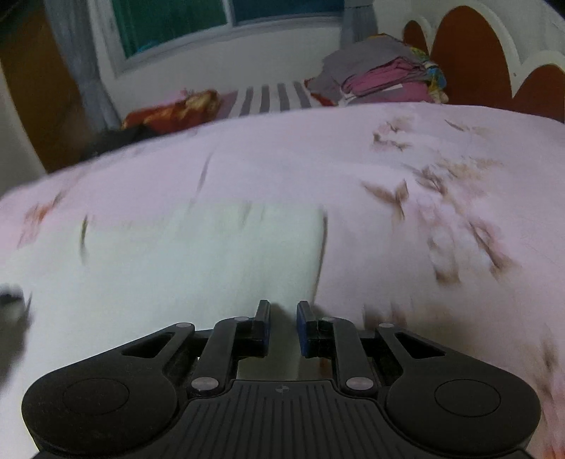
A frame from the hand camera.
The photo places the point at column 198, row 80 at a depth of 146 cm.
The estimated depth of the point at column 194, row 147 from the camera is 34 cm.
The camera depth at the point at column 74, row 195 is 33 cm.
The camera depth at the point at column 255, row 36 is 129 cm.
